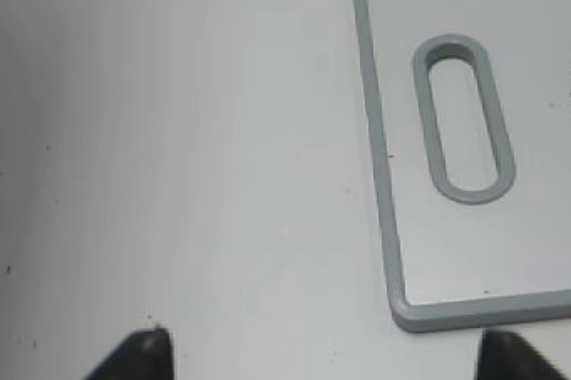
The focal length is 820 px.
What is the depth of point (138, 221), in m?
0.407
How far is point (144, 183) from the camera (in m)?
0.420
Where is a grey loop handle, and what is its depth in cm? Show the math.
Pixel: (447, 47)
Edges: (422, 129), (500, 110)
Size in the image = sqrt((500 - 422)**2 + (129 - 110)**2) = 80 px
True size ~ 4.0 cm
Depth = focal length * true size / size in the image = 820 * 4.0 / 80 = 41.0 cm
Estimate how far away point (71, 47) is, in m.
0.488
